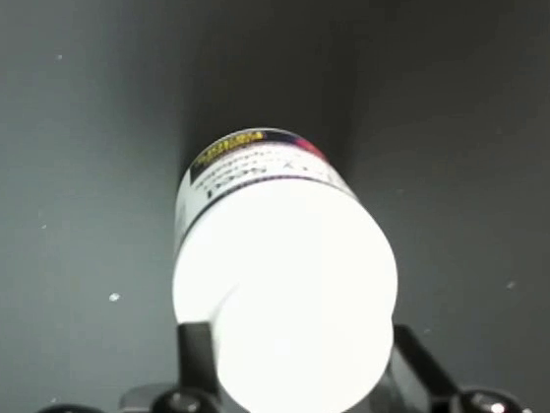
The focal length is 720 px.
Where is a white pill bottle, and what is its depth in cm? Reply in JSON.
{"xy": [280, 240], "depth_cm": 15.9}
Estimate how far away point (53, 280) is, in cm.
26.4
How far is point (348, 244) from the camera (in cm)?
16.1
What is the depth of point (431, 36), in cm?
22.9
